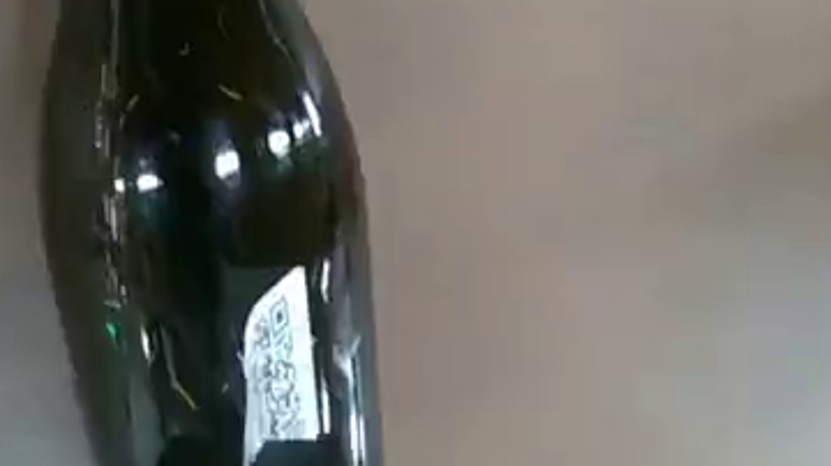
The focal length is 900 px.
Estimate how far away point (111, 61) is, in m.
0.21
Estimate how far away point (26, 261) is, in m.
0.27
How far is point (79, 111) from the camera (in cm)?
21.0
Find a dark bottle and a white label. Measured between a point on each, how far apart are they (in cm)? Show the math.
Dark bottle: at (201, 188), depth ≈ 20.6 cm
White label: at (280, 367), depth ≈ 21.6 cm
Difference across the image ≈ 4.7 cm
Depth difference = 21.6 - 20.6 = 1.0 cm
Distance = sqrt(difference across the image^2 + depth difference^2) = sqrt(4.7^2 + 1.0^2) = 4.8 cm
